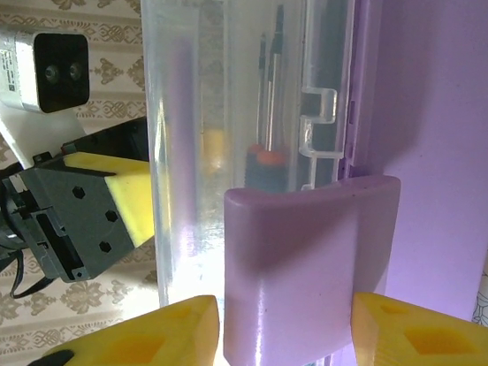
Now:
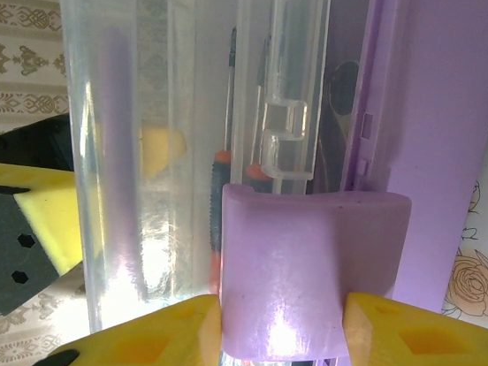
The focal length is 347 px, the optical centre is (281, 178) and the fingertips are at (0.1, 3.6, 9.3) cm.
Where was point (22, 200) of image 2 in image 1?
[110, 182]
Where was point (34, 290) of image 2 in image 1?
[115, 259]
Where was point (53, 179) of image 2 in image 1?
[133, 167]
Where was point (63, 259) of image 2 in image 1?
[138, 233]
